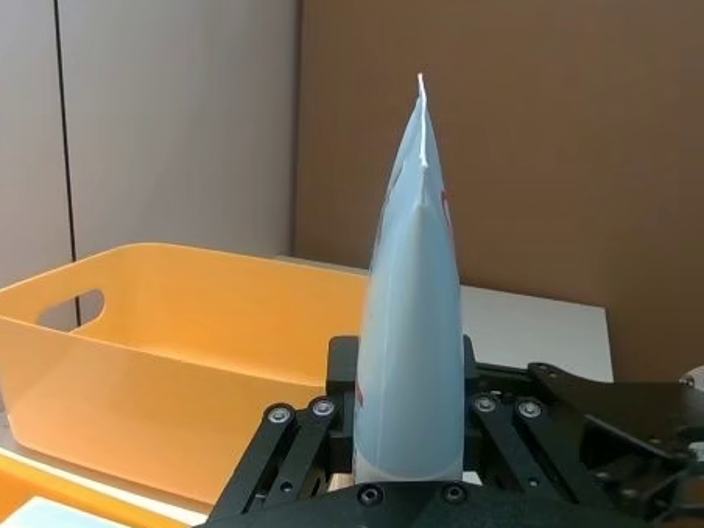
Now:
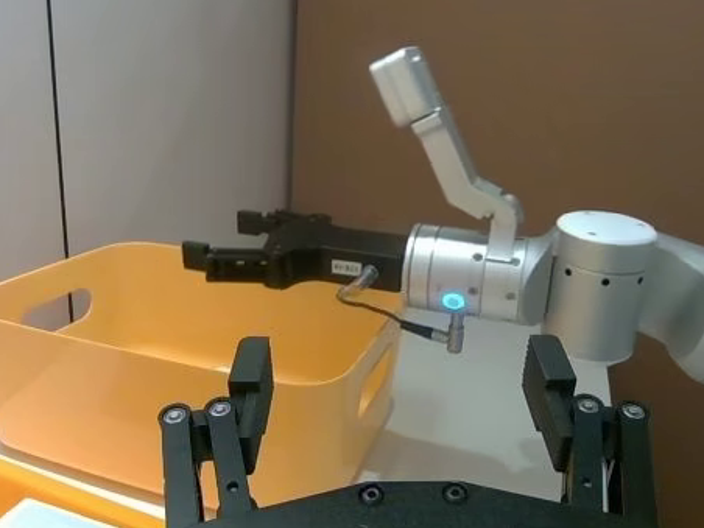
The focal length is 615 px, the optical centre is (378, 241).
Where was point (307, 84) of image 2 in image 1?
[312, 85]
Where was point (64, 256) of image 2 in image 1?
[73, 257]
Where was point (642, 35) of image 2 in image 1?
[647, 34]
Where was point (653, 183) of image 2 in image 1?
[658, 182]
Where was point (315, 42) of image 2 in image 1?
[320, 43]
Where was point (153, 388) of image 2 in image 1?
[160, 388]
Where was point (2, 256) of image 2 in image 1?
[10, 256]
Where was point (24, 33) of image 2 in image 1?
[31, 35]
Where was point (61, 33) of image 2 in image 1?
[68, 35]
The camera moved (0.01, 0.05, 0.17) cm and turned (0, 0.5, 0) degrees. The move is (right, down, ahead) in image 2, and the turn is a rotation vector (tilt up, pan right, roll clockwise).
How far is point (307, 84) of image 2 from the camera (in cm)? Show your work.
Same point in image 1: (312, 85)
Lens distortion: small
With the camera's turn undone = (312, 85) rotated by (0, -0.5, 0) degrees = (307, 85)
Shift in y = 85 - 84 = 1 px, too small to triangulate
Depth by eye ≈ 92.4 cm
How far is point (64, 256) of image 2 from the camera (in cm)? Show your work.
Same point in image 1: (73, 257)
Lens distortion: small
With the camera's turn undone = (73, 257) rotated by (0, -0.5, 0) degrees = (66, 257)
Shift in x = 66 - 64 = 2 px, too small to triangulate
Depth by eye ≈ 56.1 cm
